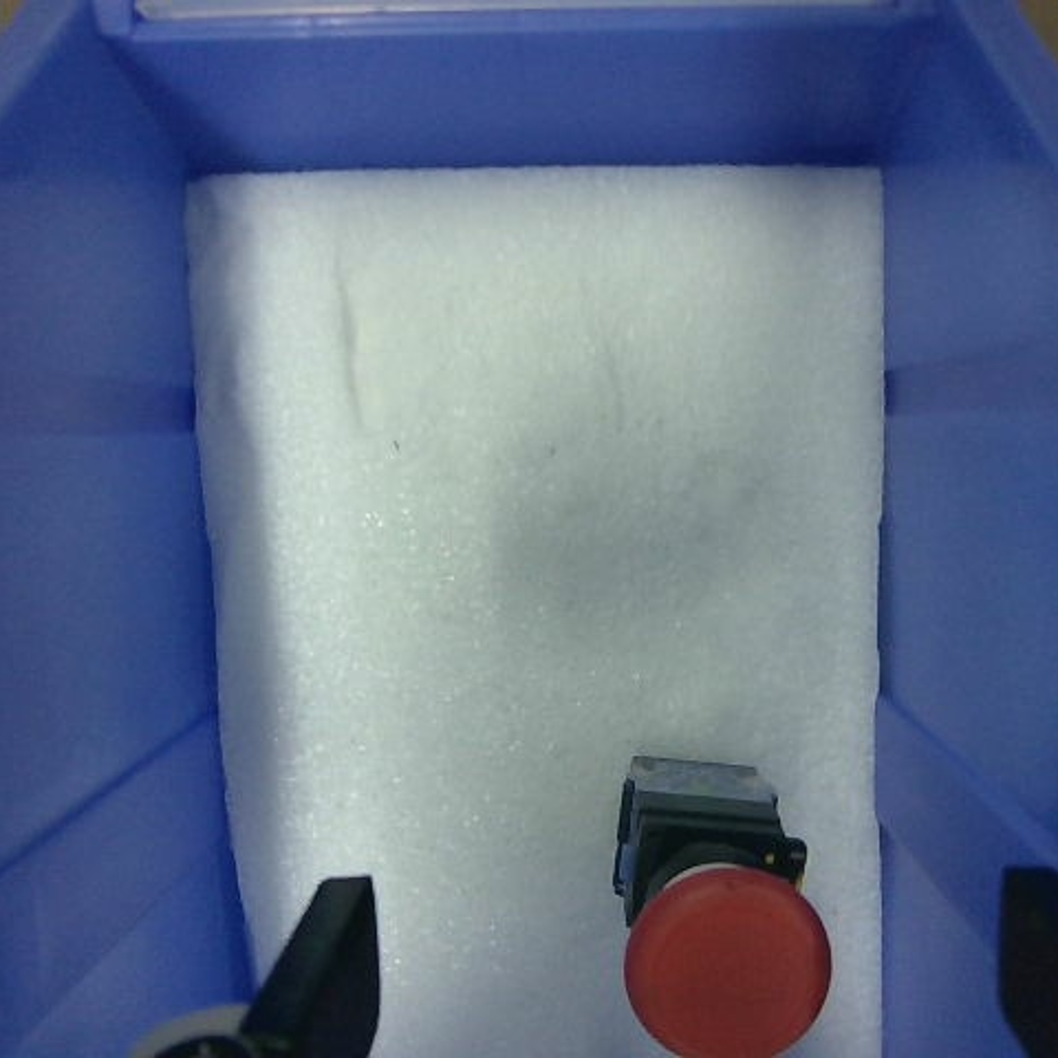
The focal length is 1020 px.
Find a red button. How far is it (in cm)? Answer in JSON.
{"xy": [730, 948], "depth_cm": 18.4}
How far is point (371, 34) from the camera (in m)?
0.212
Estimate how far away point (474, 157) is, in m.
0.247
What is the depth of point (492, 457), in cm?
25.3
